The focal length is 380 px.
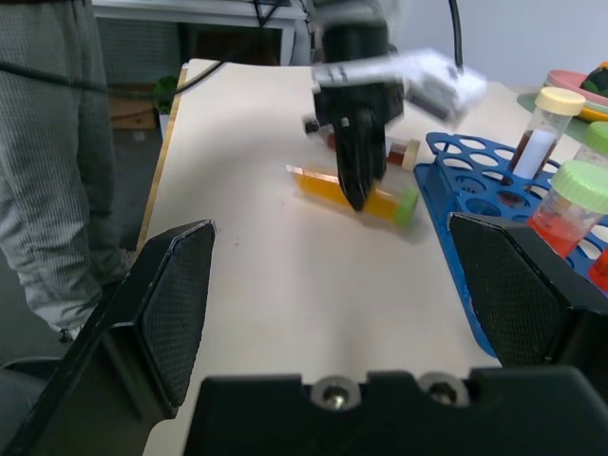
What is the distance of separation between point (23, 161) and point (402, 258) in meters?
0.625

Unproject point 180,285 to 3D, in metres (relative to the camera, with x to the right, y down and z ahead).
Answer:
(-0.024, 0.012, 0.076)

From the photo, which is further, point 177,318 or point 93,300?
point 93,300

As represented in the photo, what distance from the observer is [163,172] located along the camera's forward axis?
14.05 inches

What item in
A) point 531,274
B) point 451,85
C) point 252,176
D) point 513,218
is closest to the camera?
point 531,274

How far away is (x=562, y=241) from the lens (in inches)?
8.02

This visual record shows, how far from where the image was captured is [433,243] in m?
0.315

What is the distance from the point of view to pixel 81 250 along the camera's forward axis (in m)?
0.779

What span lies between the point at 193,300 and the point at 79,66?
727 mm

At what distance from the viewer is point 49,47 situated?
56.3 cm

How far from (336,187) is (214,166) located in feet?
0.409

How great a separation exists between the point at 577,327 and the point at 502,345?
0.80 inches

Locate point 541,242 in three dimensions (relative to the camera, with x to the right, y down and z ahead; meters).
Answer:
(0.048, 0.003, 0.074)

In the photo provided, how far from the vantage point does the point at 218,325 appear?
0.229 m

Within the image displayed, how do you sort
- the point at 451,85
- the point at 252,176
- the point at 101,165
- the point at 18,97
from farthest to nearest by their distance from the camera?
the point at 101,165 > the point at 18,97 > the point at 252,176 > the point at 451,85

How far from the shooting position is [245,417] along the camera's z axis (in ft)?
0.151

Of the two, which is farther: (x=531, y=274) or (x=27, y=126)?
(x=27, y=126)

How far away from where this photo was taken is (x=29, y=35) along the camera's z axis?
0.533m

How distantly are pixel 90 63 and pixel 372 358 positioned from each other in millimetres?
725

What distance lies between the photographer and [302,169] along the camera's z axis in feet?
1.225

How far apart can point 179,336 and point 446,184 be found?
11.32 inches

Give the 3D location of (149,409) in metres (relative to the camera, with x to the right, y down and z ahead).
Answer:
(-0.027, 0.034, 0.068)

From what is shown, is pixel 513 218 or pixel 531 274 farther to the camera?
pixel 513 218
